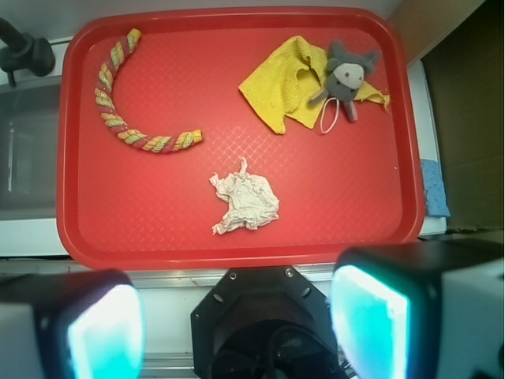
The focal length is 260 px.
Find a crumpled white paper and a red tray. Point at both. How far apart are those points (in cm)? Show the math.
Crumpled white paper: at (245, 202), depth ≈ 27.6 cm
Red tray: at (87, 230), depth ≈ 29.1 cm
Difference across the image ≈ 18.3 cm
Depth difference = 29.1 - 27.6 = 1.5 cm
Total distance = sqrt(difference across the image^2 + depth difference^2) = sqrt(18.3^2 + 1.5^2) = 18.4 cm
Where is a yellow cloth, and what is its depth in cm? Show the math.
Pixel: (288, 87)
Opposite edges: (262, 120), (326, 56)
Size in the image = sqrt((326 - 262)^2 + (120 - 56)^2) = 91 px
Actual size ≈ 10.5 cm
Distance = focal length * actual size / size in the image = 260 * 10.5 / 91 = 30.0 cm
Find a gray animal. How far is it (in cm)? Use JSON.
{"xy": [345, 79], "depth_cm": 27.1}
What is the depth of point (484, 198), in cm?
25.1
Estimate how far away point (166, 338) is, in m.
0.283
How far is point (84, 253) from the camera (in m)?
0.280
